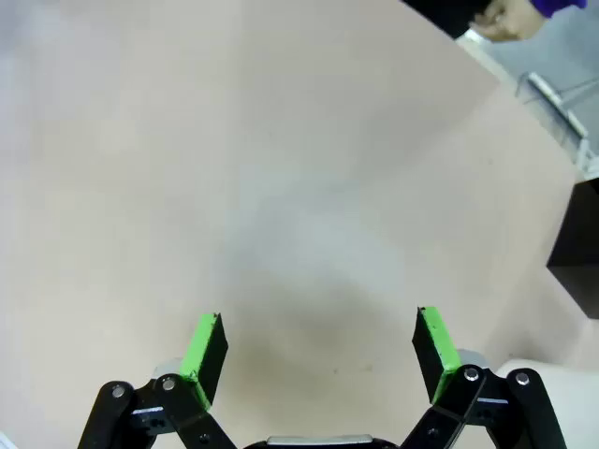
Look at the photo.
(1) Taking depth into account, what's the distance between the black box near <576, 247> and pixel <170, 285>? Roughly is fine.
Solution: Roughly 36 centimetres
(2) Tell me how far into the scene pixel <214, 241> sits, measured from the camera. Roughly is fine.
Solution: Roughly 25 centimetres
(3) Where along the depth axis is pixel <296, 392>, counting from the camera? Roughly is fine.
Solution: Roughly 24 centimetres
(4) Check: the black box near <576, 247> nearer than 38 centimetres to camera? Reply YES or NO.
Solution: YES
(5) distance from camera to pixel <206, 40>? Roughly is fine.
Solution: Roughly 26 centimetres
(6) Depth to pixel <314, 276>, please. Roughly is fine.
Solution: Roughly 25 centimetres
